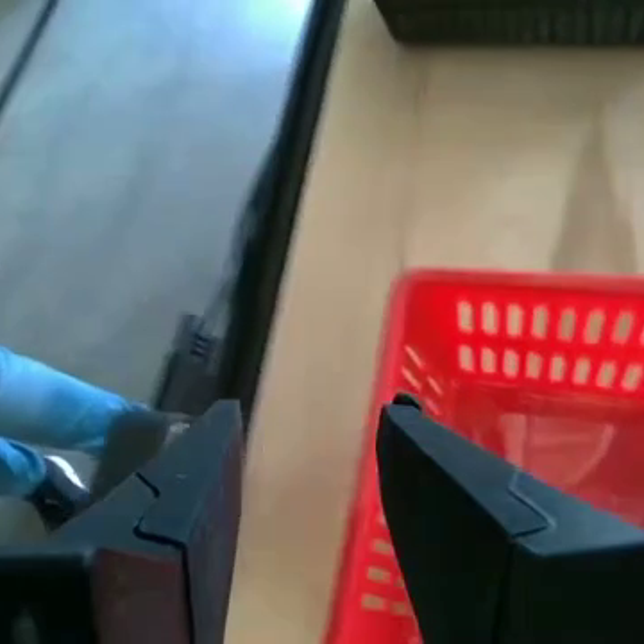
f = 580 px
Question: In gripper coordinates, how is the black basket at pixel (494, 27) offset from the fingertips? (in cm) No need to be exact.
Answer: right: 10 centimeters, up: 9 centimeters and forward: 20 centimeters

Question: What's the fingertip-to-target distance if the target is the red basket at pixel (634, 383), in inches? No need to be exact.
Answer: 5 inches

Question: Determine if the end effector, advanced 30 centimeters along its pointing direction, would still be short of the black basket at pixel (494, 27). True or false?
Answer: false

